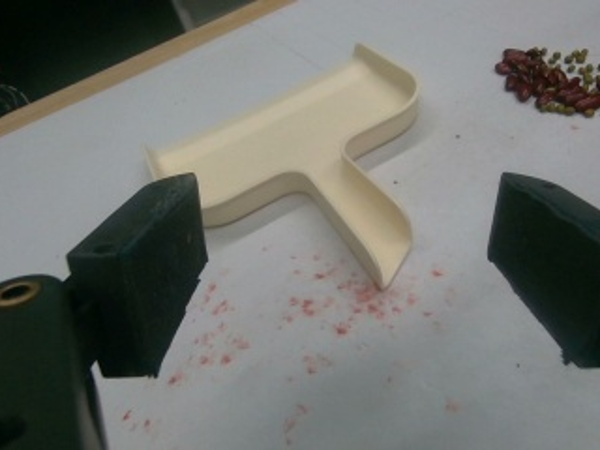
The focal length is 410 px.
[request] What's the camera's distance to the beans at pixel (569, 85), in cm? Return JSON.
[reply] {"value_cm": 23.5}
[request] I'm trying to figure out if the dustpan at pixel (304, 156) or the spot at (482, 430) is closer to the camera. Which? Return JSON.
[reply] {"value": "spot at (482, 430)"}
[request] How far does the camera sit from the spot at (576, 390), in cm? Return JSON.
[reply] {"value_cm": 13.8}
